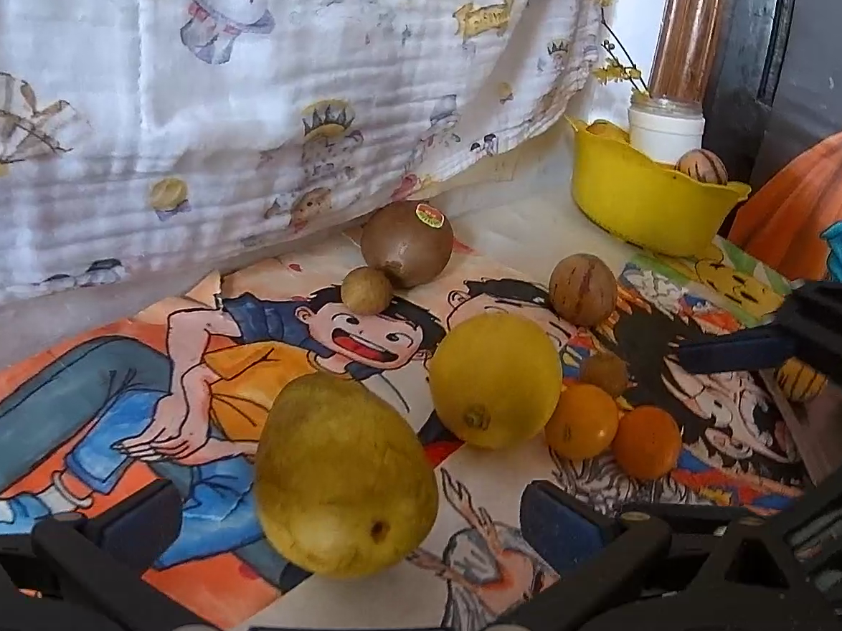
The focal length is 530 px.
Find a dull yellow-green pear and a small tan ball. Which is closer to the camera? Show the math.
Dull yellow-green pear: pixel (343, 475), depth ≈ 13.4 cm
Small tan ball: pixel (366, 289), depth ≈ 28.0 cm
Depths: 13.4 < 28.0
Closer to the camera: dull yellow-green pear
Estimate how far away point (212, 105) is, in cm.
17.0
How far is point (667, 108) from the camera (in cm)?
40.3
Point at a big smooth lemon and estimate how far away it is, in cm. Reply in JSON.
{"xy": [494, 378], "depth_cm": 19.2}
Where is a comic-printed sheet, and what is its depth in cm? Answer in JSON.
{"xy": [74, 404], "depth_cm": 18.8}
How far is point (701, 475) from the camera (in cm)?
21.9
